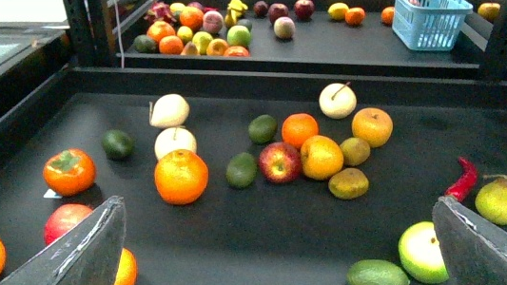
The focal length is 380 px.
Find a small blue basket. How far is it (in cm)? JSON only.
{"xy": [431, 12], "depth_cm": 134.5}
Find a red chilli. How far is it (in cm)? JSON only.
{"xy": [461, 180], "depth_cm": 73.7}
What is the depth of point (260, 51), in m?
1.41
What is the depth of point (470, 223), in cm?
8.6
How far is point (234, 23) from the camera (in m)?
1.67
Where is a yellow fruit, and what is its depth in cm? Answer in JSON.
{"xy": [337, 10], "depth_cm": 174.7}
